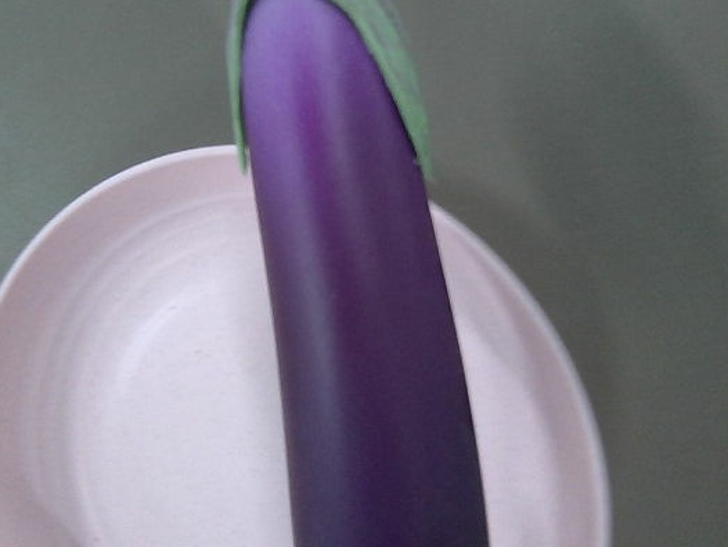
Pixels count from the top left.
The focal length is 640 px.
Work out how far the eggplant at x=359, y=384 is from the camera's viewpoint. Measure in cm. I'd estimate 9.1 centimetres.
Estimate, in the real 3D scene, the distance from pixel x=395, y=290 to the pink plate at x=111, y=411. Measure in cm. I'd say 17.8 centimetres.
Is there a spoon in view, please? No, there isn't.
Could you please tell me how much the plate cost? Sorry, the photo can't show its price.
What's the camera depth reading for the pink plate at x=111, y=411 (cm)? Roughly 23.5 centimetres.
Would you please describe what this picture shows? A long, glossy purple eggplant with a green cap lies across a round, pale pink plate on a grey-green surface.
